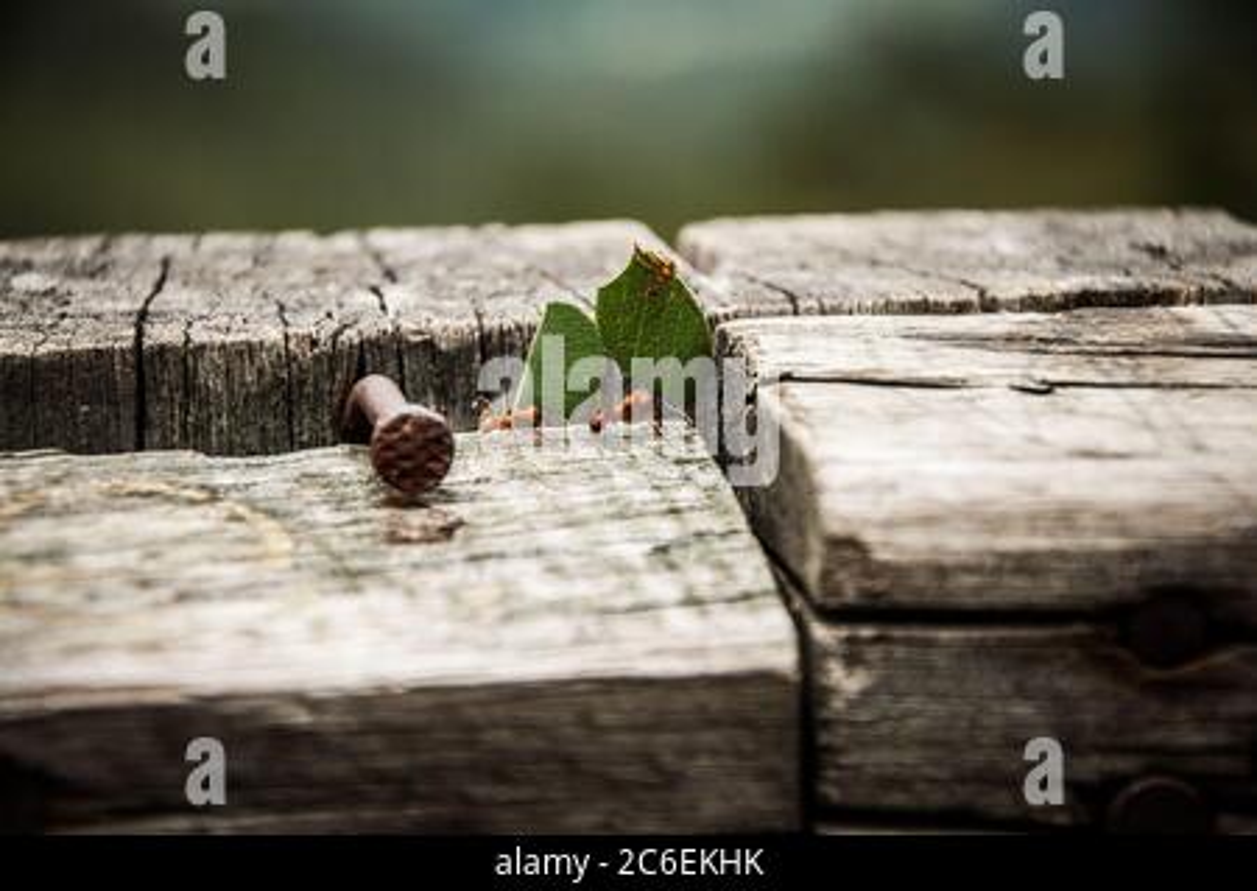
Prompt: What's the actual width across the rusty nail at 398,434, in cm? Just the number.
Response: 0.9

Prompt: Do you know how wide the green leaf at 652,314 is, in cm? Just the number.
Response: 1.5

